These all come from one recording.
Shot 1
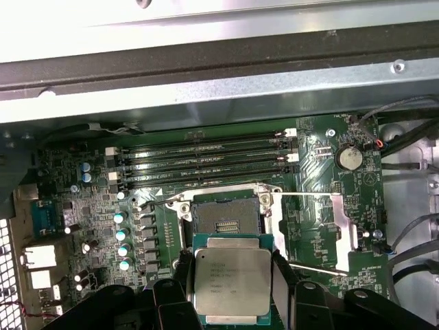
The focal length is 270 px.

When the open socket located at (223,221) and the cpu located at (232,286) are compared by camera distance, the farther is the open socket.
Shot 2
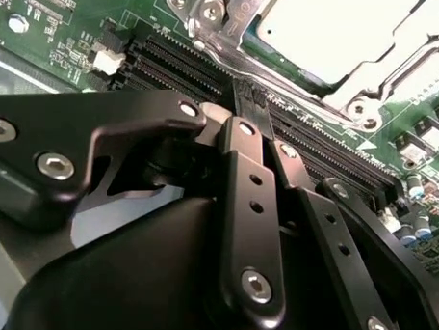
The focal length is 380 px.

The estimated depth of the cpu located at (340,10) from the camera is 0.13 meters.
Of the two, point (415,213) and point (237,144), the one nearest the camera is point (237,144).
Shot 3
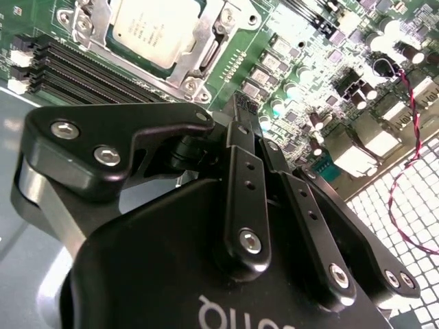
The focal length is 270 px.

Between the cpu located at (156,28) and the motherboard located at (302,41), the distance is 0.09 meters.
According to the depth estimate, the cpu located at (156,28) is 0.15 meters from the camera.
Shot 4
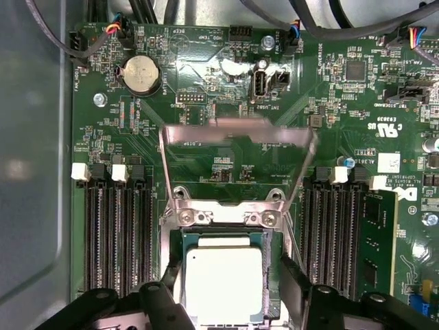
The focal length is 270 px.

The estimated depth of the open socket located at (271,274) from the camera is 0.16 meters.
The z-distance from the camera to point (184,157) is 0.16 meters.
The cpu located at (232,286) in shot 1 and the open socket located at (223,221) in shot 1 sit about 0.09 meters from each other.
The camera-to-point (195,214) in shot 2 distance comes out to 0.09 meters.
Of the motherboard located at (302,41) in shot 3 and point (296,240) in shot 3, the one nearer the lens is point (296,240) in shot 3.
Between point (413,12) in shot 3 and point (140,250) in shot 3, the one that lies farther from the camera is point (413,12) in shot 3.
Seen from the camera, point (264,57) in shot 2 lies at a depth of 0.15 meters.
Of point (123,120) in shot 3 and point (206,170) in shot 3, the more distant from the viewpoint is point (206,170) in shot 3.
